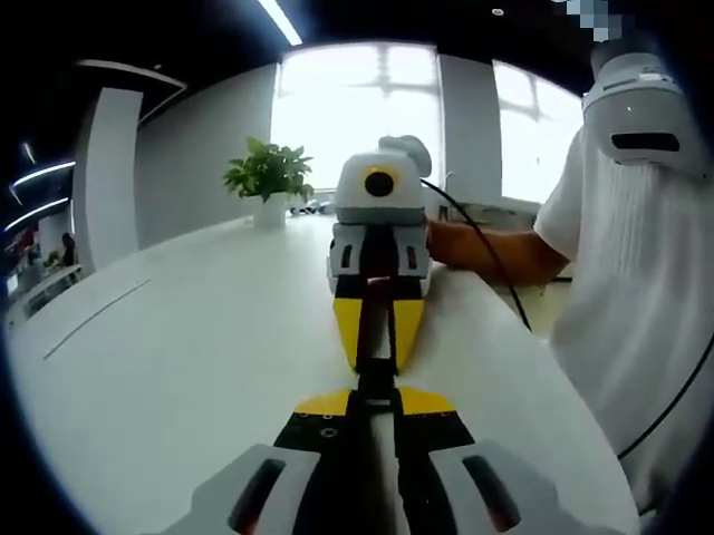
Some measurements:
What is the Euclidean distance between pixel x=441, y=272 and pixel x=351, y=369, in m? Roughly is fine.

0.22 metres

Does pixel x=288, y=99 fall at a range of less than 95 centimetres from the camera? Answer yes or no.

no

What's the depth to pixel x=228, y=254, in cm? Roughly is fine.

43 centimetres

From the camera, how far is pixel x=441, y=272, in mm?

320 millimetres

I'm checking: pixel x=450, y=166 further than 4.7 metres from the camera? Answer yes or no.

no

